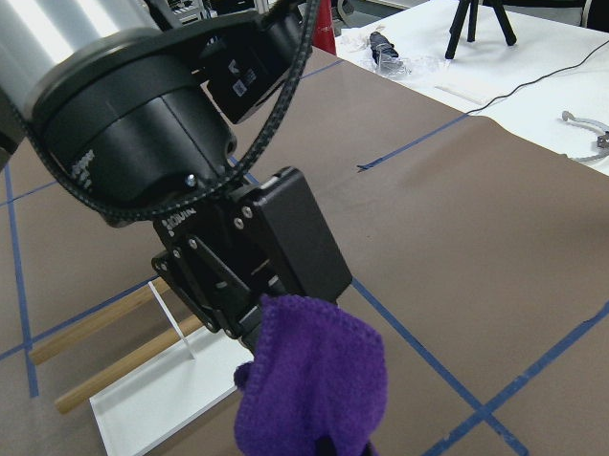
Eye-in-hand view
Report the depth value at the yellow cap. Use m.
yellow cap not visible
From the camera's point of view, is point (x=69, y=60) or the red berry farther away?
not found
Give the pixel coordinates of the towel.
(x=314, y=390)
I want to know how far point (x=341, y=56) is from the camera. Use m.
around 1.384 meters
